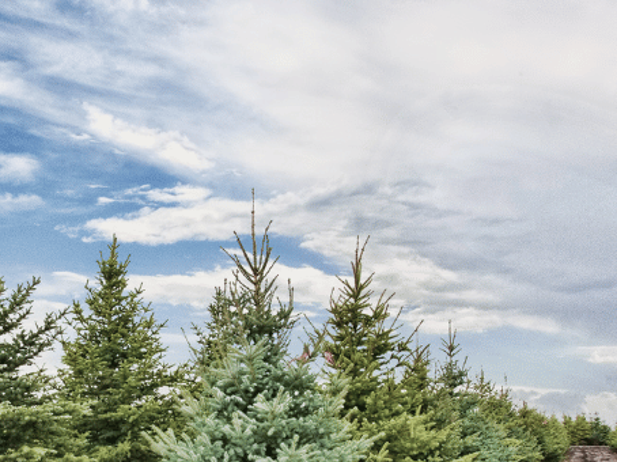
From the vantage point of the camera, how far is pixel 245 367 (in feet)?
30.0

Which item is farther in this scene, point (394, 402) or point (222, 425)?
point (394, 402)

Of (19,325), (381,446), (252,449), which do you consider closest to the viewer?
(252,449)

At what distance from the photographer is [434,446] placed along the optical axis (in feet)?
44.1

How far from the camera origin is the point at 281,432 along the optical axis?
28.1 ft

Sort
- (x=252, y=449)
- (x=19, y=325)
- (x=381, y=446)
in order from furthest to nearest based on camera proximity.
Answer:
(x=381, y=446) → (x=19, y=325) → (x=252, y=449)

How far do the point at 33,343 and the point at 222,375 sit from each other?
12.6 feet

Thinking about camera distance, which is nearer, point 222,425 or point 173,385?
point 222,425

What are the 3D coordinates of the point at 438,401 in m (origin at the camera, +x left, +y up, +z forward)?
(-3.14, -4.24, 16.28)

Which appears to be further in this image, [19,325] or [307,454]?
[19,325]

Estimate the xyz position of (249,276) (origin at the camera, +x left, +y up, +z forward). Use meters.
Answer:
(0.94, -0.74, 10.17)

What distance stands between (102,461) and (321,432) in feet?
18.9

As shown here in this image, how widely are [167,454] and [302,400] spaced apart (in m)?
2.02

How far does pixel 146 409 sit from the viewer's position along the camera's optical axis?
12737 mm

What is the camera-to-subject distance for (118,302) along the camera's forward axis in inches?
556

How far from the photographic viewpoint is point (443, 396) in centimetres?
1702

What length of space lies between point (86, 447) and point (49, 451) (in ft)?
11.2

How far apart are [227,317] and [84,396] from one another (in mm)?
4947

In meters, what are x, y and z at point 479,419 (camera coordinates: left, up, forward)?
(-5.87, -6.63, 23.21)

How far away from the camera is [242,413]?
27.9 feet

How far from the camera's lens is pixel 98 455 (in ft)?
39.2

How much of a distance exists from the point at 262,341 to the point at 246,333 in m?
0.64

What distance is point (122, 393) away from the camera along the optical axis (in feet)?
42.5
